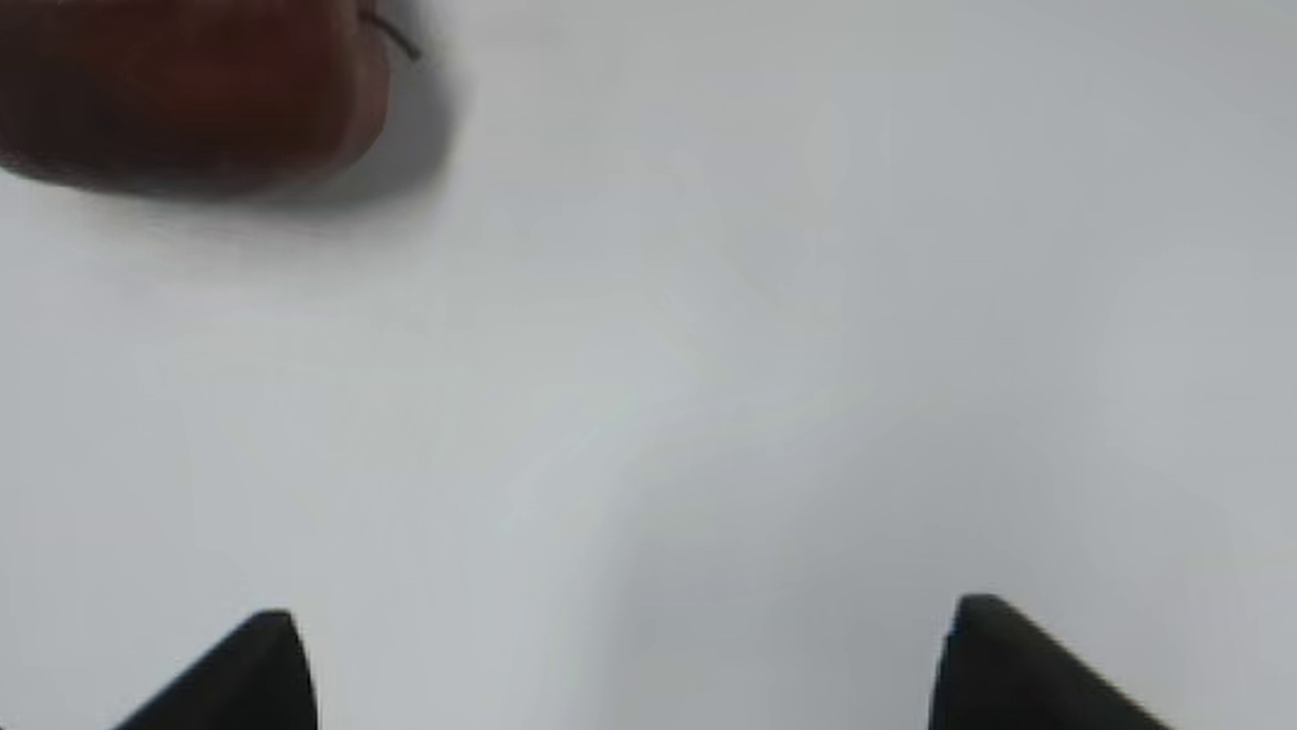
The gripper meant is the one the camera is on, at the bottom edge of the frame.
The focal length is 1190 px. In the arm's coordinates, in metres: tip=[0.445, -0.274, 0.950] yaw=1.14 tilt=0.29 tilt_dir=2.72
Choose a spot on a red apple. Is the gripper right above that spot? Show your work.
Red apple: pixel (151, 42)
Spot straight below the gripper: (622, 468)
Gap right in the picture ≈ -0.079 m
Gap up in the picture ≈ 0.083 m
Picture right, in the arm's axes = (cos(yaw), sin(yaw)) = (cos(1.14), sin(1.14)) = (0.418, 0.909)
Picture up, in the arm's axes = (-sin(yaw), cos(yaw)) = (-0.909, 0.418)
Move = gap right · picture right + gap up · picture up = -0.079 · (0.418, 0.909) + 0.083 · (-0.909, 0.418) = (-0.108, -0.037) m
Goal = tip + move = (0.445, -0.274) + (-0.108, -0.037) = (0.337, -0.311) m
Distance to move = √((-0.108)² + (-0.037)²) = 0.114 m
Lined up (within 0.02 m)? 0.114 ≥ 0.02, so no
